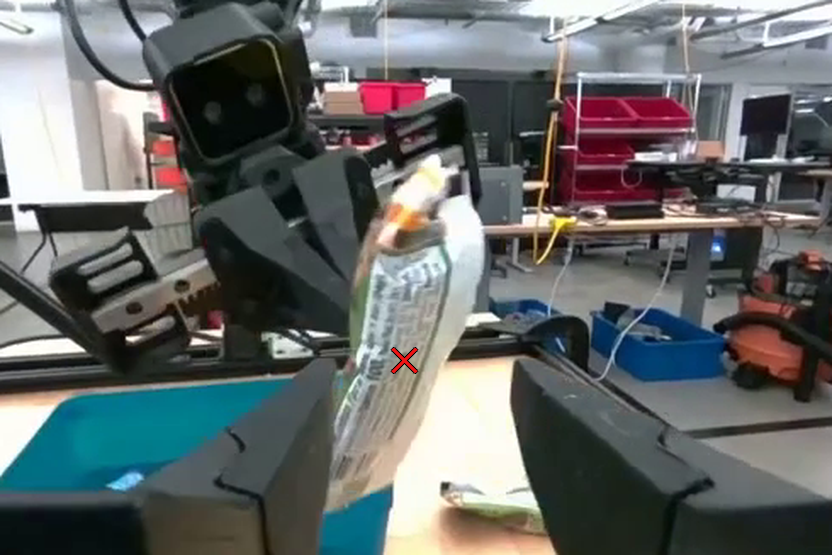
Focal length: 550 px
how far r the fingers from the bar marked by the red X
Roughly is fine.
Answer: 3 cm
